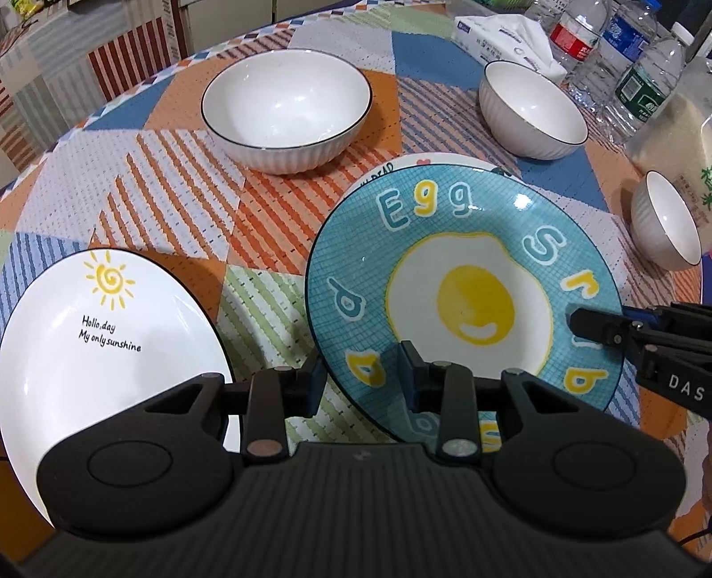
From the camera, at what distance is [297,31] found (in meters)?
0.326

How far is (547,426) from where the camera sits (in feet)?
0.200

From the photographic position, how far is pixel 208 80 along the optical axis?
274 mm

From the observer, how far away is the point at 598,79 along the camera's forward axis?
0.317 m

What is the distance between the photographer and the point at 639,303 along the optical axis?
0.249 m

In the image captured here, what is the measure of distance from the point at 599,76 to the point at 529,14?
0.148 meters

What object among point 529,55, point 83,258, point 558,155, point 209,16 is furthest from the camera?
point 209,16

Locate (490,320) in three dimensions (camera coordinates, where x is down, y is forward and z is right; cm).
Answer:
(2.8, 19.0, 7.9)

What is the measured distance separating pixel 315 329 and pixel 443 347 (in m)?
0.075

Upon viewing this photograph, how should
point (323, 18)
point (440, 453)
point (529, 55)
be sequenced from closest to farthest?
point (440, 453) → point (529, 55) → point (323, 18)

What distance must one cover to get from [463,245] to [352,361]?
4.22 inches

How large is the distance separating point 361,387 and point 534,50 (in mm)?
421

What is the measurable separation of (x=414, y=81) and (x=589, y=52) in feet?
0.968

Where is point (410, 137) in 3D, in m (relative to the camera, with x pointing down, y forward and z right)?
(-0.121, 0.275, 0.045)

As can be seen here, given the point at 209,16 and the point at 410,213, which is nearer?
the point at 410,213

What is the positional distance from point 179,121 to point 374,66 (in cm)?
21.1

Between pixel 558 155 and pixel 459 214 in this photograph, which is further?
pixel 558 155

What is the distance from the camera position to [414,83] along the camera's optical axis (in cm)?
30.9

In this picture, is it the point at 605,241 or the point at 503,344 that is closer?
the point at 503,344

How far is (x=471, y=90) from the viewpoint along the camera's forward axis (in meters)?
0.321

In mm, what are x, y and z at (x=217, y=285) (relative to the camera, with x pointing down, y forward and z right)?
(8, 202, -92)

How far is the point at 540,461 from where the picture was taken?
5.1 centimetres

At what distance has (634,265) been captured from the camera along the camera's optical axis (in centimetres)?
26.7
